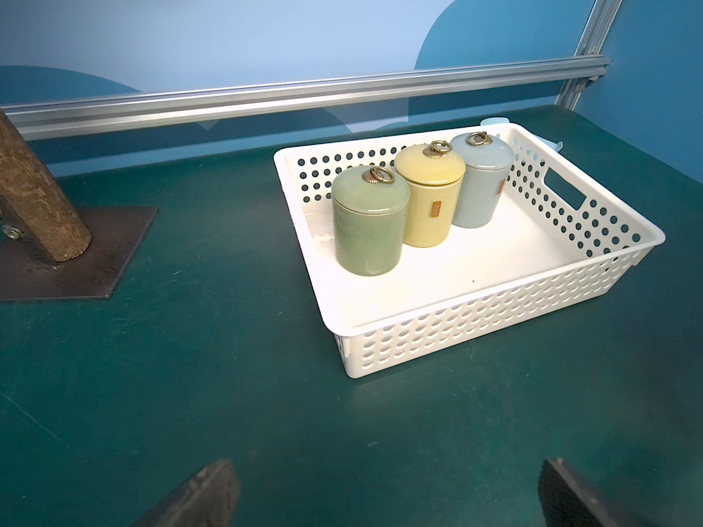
Give the two-axis move, ignoring depth, that centers the gripper on the green canister at (371,194).
left: 1.6 cm, up: 2.5 cm
How much does the wrist need to advance for the fingertips to be even with the green canister at (371,194)?
approximately 24.1 cm
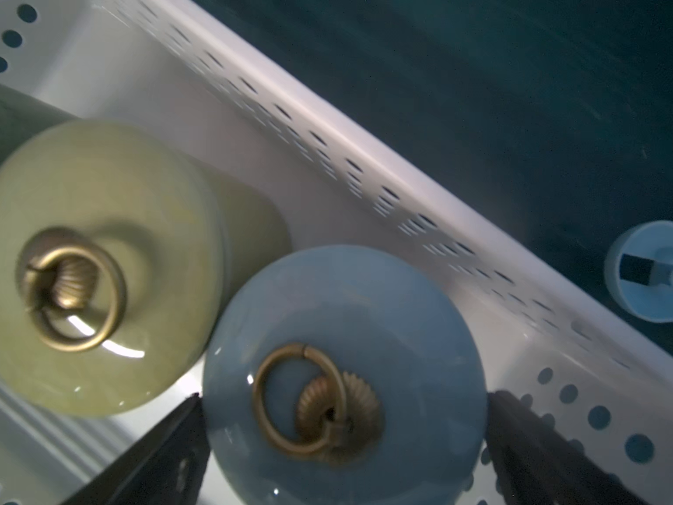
Give the two-axis move, ignoring depth, that centers the gripper on the brass knob at (64,261).
left: 6.9 cm, up: 5.3 cm
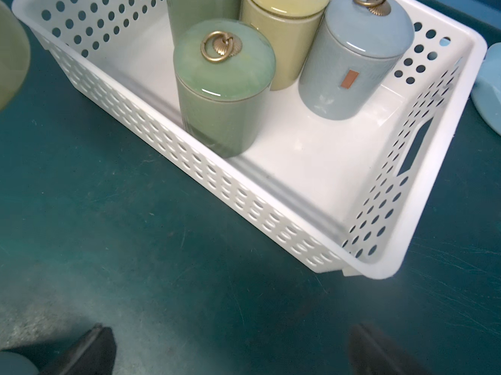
Give the two-axis move, ignoring depth, that centers the gripper on the pale blue canister at (364,38).
right: 11.5 cm, up: 10.8 cm
